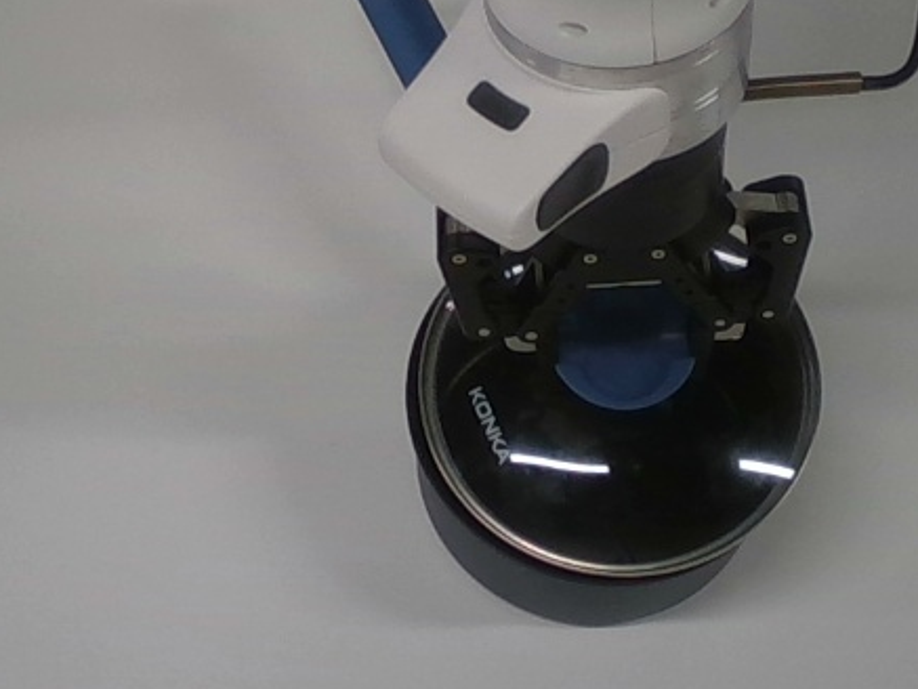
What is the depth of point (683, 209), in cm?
64.3
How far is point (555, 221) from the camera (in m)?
0.588
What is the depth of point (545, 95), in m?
0.583
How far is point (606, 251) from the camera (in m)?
0.655
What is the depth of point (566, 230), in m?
0.652
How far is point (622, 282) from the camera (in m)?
0.712
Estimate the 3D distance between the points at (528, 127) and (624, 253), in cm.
8.9
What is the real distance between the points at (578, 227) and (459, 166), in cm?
8.0
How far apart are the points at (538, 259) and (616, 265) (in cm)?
3.0
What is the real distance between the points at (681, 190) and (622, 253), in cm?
3.3
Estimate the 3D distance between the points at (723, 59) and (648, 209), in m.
0.069
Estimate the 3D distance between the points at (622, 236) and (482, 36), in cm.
9.3
